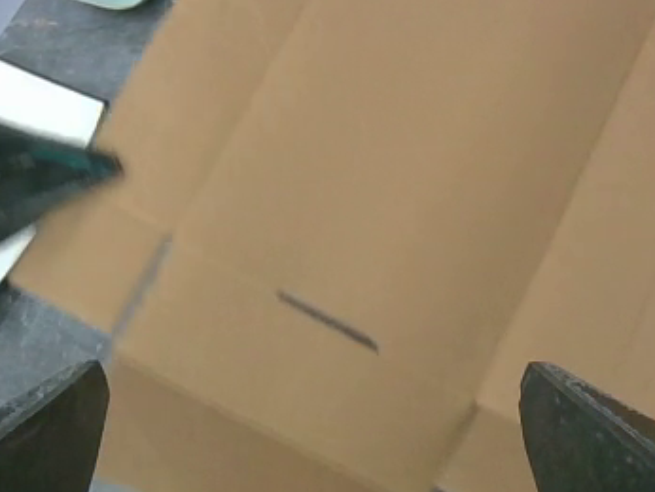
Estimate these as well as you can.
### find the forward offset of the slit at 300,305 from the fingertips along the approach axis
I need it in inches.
Looks like 5.8 inches.

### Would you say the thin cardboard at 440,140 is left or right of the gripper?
Should be right.

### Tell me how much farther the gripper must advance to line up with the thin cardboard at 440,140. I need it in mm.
That'd be 228 millimeters.

